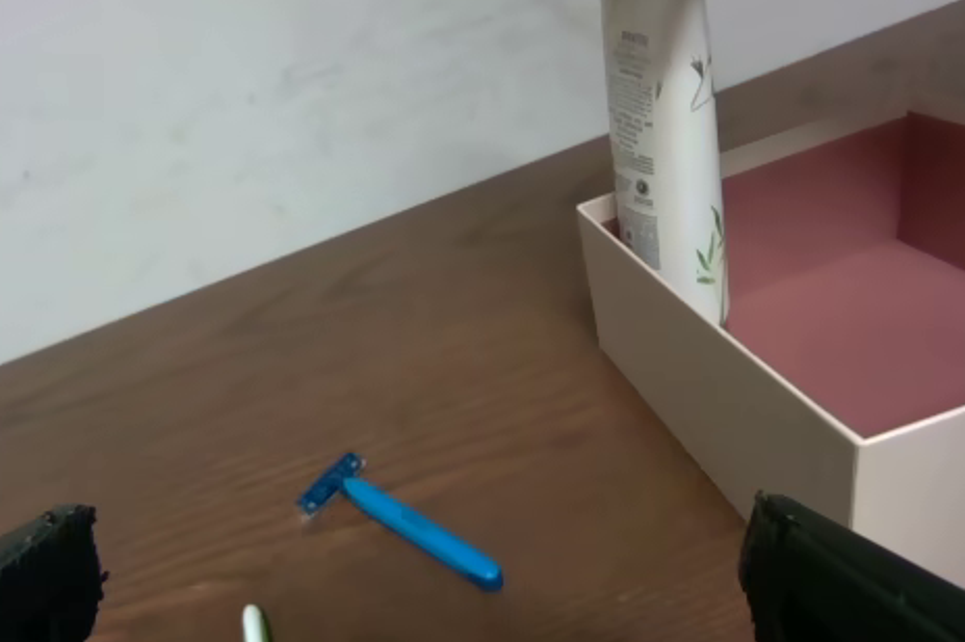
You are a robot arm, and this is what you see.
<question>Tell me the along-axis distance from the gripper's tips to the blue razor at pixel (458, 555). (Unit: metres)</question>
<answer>Approx. 0.135 metres.</answer>
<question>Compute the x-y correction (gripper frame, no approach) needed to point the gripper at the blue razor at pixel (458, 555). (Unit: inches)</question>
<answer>You'd move 0.9 inches to the right and 5.9 inches down.</answer>
